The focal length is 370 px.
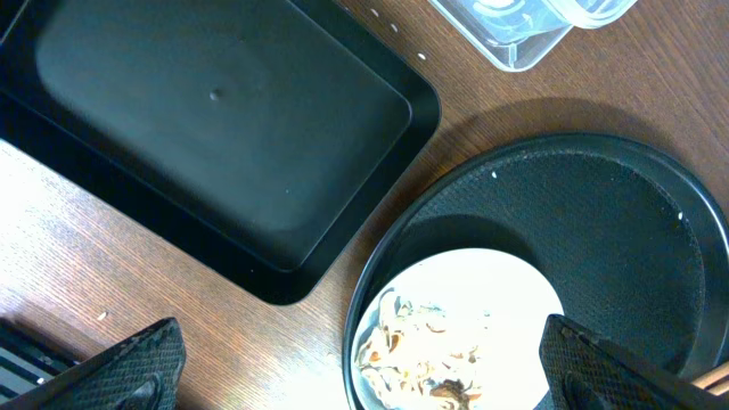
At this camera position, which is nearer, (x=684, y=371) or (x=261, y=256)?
(x=261, y=256)

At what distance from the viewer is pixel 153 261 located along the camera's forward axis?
0.285 m

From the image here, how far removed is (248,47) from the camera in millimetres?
261

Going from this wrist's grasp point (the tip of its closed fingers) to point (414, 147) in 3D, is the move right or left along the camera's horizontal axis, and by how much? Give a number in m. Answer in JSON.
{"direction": "right", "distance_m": 0.037}

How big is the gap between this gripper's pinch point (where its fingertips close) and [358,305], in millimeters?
203

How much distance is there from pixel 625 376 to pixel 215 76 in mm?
278

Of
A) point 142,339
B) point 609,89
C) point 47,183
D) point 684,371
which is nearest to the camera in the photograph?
point 142,339

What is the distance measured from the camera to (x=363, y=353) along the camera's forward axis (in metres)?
0.304

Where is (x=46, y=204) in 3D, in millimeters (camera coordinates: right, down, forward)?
(-234, -1, 267)

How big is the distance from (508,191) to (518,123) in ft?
0.184

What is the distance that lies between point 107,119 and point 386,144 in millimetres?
201

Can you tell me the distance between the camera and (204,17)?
253 millimetres

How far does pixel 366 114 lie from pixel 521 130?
0.128m

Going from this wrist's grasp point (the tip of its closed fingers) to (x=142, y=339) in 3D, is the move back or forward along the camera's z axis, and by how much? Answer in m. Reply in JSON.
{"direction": "back", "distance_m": 0.017}

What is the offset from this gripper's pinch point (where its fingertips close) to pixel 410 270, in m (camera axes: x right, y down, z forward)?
(0.036, 0.017, 0.198)

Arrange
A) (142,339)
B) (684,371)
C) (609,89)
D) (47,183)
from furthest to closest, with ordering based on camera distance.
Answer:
1. (684,371)
2. (609,89)
3. (47,183)
4. (142,339)

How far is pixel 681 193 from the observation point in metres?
0.315

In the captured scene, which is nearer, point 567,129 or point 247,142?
point 247,142

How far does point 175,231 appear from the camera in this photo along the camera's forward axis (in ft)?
0.865

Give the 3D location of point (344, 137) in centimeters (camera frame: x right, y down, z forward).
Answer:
(-1.7, -5.2, 28.2)

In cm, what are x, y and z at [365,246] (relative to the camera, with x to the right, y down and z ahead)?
(-0.1, 3.3, 30.4)

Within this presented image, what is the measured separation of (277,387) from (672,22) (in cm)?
44.9

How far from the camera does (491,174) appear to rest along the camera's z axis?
30.2 centimetres

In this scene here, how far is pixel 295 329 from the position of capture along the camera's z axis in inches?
12.26

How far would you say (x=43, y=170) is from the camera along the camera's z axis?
0.860 feet

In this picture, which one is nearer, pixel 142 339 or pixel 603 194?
pixel 142 339

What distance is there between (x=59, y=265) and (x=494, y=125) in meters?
0.353
